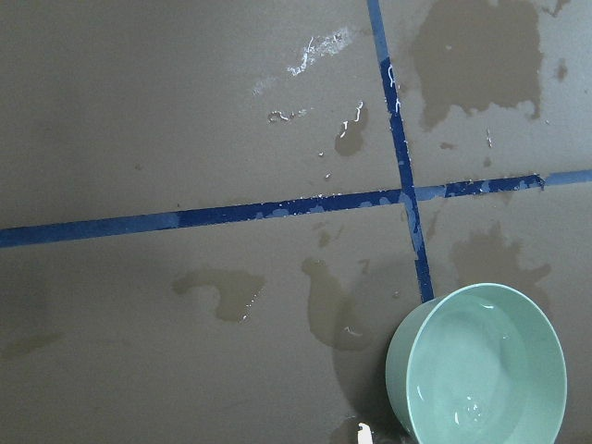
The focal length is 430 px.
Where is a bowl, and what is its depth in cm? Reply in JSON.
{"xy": [475, 363], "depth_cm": 30.0}
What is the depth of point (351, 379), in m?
0.28
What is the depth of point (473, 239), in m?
0.32
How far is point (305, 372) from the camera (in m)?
0.27
